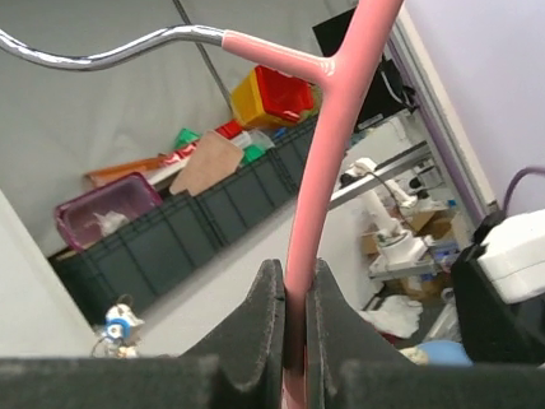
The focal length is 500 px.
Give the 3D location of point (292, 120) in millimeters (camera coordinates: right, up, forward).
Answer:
(125, 516, 3078)

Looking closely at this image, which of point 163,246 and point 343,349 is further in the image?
point 163,246

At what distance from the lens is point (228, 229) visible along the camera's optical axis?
2.514 meters

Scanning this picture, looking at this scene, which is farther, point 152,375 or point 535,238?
point 535,238

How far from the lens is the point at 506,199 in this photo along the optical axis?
2.344ft

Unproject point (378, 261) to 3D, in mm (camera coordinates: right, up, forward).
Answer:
(322, -173, 1493)

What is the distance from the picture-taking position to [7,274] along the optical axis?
75.07 inches

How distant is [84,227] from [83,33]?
1.146m

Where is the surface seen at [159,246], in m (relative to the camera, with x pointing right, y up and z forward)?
(-0.493, -0.185, 2.239)

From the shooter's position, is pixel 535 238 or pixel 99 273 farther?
pixel 99 273

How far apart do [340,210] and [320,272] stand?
10.273ft

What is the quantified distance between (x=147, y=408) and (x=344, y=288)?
10.201 feet

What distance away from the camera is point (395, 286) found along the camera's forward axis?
3188mm

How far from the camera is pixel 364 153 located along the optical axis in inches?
139.26

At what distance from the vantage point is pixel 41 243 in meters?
2.273

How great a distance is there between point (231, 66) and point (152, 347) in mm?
1918

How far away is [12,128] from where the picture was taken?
2.318 m

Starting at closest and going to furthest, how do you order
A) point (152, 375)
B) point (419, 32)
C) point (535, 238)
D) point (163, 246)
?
1. point (152, 375)
2. point (535, 238)
3. point (419, 32)
4. point (163, 246)

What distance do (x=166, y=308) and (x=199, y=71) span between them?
1.565 metres

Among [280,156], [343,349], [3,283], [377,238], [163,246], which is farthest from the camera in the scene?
[280,156]

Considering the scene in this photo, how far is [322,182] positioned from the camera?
104mm

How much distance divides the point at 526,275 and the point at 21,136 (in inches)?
94.06

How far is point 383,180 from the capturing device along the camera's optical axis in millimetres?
969
